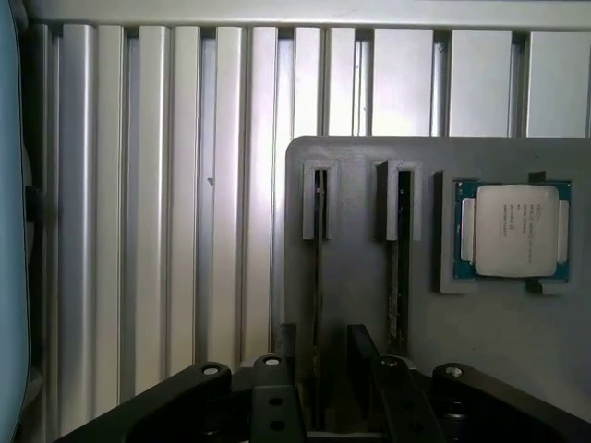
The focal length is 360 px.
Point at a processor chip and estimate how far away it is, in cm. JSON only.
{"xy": [515, 239], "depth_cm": 16.5}
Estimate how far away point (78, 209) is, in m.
0.193
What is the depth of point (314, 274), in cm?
18.1
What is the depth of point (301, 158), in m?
0.181
